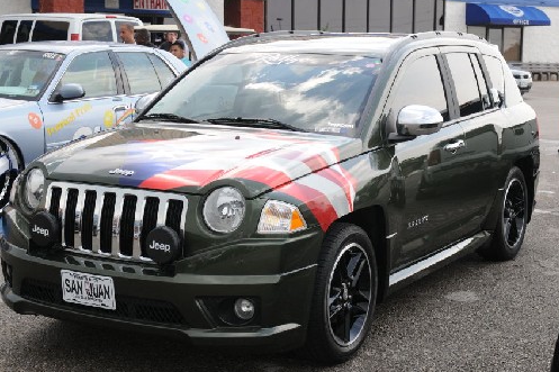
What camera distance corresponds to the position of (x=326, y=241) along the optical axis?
419 cm

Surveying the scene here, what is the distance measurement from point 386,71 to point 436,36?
0.94 meters

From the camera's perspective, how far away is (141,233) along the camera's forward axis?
12.9 feet

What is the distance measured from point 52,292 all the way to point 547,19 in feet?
142

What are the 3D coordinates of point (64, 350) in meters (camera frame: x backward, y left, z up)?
(-4.57, 1.13, -0.86)

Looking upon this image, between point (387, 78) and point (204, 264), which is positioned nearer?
point (204, 264)

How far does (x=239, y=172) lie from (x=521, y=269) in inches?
124

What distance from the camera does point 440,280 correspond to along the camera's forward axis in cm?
611

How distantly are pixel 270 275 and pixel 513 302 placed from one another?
2281 mm

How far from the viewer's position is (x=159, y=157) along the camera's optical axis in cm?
424

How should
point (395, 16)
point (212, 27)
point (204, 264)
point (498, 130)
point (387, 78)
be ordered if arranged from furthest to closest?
point (395, 16) → point (212, 27) → point (498, 130) → point (387, 78) → point (204, 264)

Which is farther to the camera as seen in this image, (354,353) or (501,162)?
(501,162)

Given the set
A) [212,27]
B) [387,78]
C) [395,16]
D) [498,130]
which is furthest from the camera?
[395,16]

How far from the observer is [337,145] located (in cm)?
450

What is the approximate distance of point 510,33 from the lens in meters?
44.6

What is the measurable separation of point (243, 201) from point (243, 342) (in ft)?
2.07

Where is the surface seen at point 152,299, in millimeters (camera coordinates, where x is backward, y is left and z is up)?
(-3884, 568, -508)

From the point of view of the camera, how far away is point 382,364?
173 inches

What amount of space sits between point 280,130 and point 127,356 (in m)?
1.46

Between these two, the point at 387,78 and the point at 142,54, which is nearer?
the point at 387,78

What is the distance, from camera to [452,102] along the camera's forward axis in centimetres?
565

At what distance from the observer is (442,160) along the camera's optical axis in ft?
17.3

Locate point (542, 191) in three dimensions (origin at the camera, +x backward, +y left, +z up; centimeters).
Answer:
(-1004, -303, -6)
